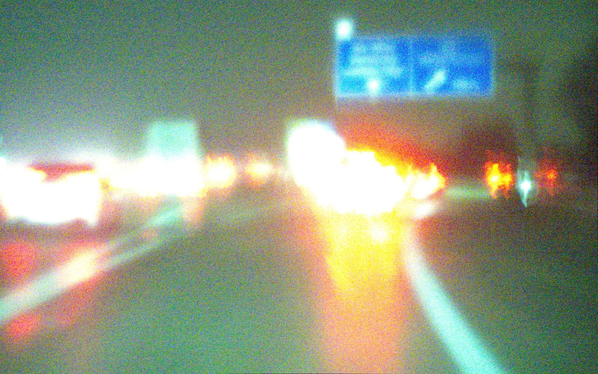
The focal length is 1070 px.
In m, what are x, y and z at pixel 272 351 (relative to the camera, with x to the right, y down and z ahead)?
(-0.20, 1.40, 8.93)

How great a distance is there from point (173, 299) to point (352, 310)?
84.2 inches

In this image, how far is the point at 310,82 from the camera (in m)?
55.2

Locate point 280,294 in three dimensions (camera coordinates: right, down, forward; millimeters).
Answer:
(-200, 1332, 12908)

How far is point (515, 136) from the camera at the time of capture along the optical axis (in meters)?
54.4

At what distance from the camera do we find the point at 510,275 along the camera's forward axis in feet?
51.0

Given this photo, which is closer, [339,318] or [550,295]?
[339,318]

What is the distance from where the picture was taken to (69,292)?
13360 mm

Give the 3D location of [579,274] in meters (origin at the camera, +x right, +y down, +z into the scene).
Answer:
(4.12, 1.32, 15.57)

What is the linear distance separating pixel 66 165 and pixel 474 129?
35.9m

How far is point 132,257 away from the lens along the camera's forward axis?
1784cm

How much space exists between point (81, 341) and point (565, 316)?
16.6 ft

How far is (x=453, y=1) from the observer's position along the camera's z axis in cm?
5428

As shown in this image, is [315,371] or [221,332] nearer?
[315,371]

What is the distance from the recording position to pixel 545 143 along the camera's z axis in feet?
179

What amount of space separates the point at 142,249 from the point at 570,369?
11754mm

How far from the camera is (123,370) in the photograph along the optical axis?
800 centimetres

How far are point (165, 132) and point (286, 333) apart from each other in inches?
1788

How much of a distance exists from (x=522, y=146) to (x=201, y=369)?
47888mm

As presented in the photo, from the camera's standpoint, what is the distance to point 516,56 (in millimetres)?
54262

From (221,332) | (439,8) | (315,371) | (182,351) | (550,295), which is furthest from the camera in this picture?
(439,8)

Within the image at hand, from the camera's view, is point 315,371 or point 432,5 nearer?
point 315,371

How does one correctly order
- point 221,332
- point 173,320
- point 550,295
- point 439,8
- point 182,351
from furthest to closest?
point 439,8
point 550,295
point 173,320
point 221,332
point 182,351
